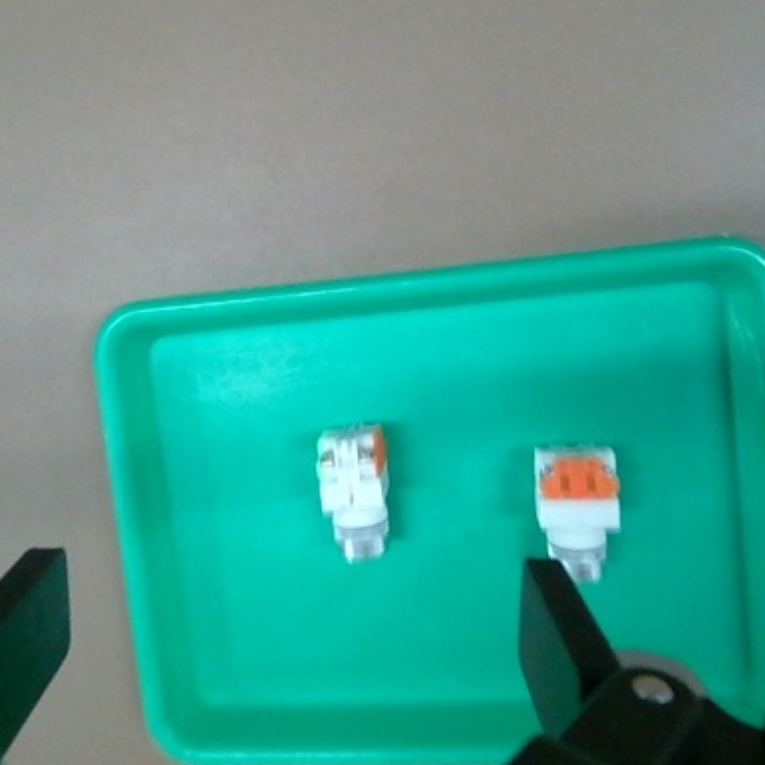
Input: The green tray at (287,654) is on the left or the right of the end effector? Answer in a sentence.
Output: The green tray at (287,654) lies to the gripper's left.
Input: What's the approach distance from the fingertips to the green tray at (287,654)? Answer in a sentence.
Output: The green tray at (287,654) lies ahead of the gripper tips, along the gripper axis, by 0.24 m.
